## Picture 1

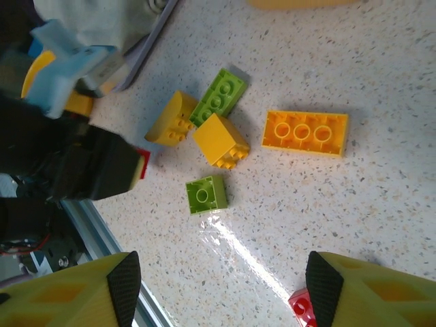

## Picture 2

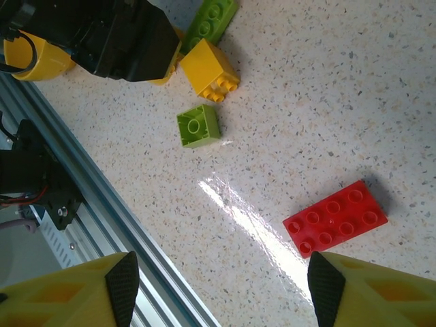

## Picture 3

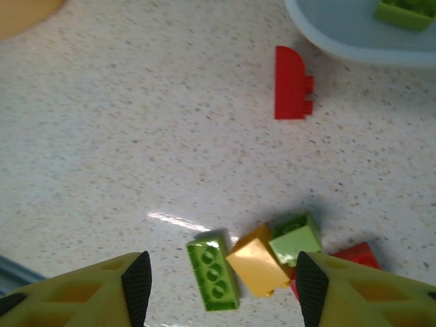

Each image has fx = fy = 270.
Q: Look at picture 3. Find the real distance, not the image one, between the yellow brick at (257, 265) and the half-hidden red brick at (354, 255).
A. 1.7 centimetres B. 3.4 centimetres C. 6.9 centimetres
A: C
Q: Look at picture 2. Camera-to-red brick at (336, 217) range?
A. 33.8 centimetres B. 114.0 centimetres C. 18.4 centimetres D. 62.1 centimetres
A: C
